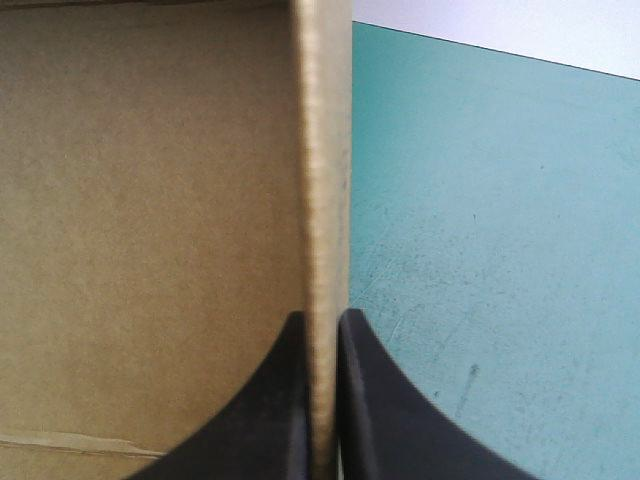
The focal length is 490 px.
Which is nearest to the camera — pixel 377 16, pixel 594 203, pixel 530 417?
pixel 530 417

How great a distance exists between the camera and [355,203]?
0.506 metres

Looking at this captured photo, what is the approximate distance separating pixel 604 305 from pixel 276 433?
444 millimetres

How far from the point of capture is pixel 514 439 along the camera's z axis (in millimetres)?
392

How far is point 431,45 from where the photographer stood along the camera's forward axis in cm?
59.6

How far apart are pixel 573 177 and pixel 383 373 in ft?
1.556

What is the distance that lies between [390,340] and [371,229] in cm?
11.1

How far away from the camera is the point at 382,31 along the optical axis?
61.5 centimetres

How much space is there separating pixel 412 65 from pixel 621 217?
275 mm

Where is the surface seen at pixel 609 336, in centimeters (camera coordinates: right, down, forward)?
(24.4, 10.1, 41.9)

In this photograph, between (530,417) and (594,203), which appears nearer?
(530,417)

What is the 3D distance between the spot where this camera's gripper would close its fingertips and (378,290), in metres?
0.345

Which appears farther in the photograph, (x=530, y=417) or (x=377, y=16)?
(x=377, y=16)

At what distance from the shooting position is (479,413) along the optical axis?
403mm

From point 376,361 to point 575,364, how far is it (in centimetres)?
38.9

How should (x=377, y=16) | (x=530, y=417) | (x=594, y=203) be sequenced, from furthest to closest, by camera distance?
(x=377, y=16) > (x=594, y=203) > (x=530, y=417)

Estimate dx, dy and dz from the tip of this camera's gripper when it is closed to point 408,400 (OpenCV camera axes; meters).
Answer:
(0.013, -0.002, -0.042)

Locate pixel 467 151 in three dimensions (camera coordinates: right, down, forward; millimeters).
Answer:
(156, -69, 520)

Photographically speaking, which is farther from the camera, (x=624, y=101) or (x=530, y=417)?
(x=624, y=101)

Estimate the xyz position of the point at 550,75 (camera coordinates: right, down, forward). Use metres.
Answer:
(0.258, -0.157, 0.555)

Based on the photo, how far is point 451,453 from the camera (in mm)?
65

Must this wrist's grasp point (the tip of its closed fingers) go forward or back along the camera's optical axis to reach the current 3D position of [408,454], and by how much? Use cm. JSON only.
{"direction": "back", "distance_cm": 5.8}

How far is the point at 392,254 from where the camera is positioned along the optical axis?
0.476 meters

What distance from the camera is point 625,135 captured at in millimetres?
509

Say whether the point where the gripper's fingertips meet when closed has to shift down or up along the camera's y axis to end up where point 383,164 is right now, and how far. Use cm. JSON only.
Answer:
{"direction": "up", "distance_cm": 8.8}

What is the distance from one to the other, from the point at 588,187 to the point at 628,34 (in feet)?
0.706

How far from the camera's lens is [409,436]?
0.070 meters
